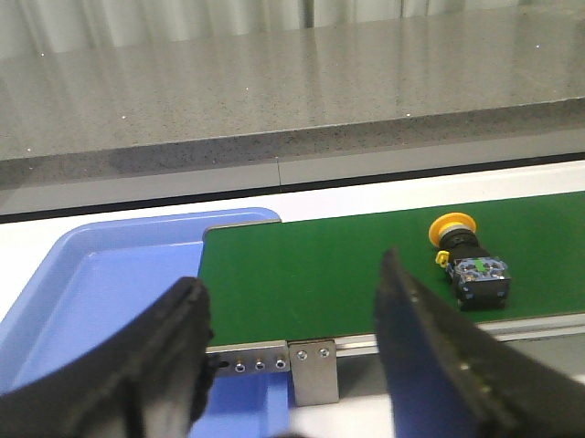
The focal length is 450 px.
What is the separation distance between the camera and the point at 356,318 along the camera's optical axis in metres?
0.34

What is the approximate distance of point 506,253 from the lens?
38.5 centimetres

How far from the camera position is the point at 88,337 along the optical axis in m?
0.44

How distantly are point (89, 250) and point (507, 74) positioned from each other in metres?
0.64

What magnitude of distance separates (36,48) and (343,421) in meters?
1.10

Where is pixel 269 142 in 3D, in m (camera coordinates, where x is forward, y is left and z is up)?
(0.600, 0.032, 0.077)

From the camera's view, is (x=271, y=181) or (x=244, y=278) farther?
(x=271, y=181)

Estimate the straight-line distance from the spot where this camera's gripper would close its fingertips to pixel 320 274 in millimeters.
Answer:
271

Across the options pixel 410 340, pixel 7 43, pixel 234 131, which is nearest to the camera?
pixel 410 340

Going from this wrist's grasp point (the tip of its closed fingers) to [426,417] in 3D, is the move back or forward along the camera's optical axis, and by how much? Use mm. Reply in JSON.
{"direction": "back", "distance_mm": 30}

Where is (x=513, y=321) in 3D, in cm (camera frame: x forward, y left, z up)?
(32.9, -15.9, -8.8)

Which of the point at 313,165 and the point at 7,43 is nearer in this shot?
the point at 313,165

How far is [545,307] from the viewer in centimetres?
33.4

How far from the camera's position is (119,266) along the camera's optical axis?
525 millimetres

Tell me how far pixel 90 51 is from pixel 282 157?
0.70 m

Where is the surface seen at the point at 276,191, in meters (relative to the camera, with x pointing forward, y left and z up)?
(0.647, 0.024, 0.014)

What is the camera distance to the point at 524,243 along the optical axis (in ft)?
1.29

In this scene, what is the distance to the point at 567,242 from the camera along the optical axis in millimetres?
389

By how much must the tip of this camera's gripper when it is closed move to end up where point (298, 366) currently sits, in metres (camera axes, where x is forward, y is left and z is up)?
(0.218, -0.004, -0.089)

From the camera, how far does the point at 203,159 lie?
60.7cm

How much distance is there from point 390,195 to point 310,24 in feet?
1.95

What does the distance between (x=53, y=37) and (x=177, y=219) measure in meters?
0.78

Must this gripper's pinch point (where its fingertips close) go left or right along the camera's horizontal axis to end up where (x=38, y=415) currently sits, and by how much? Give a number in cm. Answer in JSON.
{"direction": "left", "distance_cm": 2.7}

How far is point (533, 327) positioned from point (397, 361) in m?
0.28

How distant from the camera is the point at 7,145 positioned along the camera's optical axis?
62.2 cm

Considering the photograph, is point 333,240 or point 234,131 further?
point 234,131

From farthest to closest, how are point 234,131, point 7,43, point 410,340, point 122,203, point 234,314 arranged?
point 7,43 > point 122,203 > point 234,131 > point 234,314 > point 410,340
